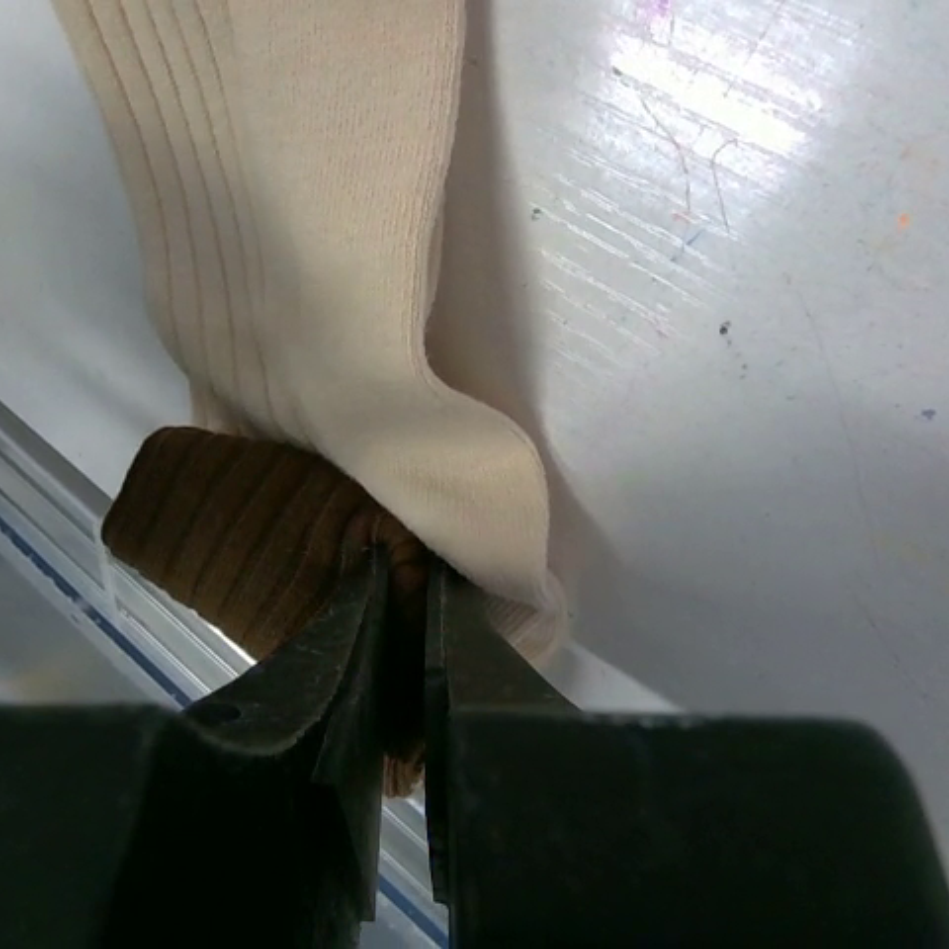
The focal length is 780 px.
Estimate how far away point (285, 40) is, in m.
0.106
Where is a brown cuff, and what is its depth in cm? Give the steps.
Pixel: (250, 528)
Opposite edges: (247, 650), (376, 502)
Size in pixels = √((376 - 247)² + (650 - 502)²) = 196 px
Physical size ≈ 3.7 cm
Distance from the camera = focal length × physical size / size in pixels = 780 × 3.7 / 196 = 14.7 cm
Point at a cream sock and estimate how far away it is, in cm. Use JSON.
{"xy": [279, 127], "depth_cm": 11.2}
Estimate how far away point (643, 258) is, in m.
0.099
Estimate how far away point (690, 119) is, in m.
0.087
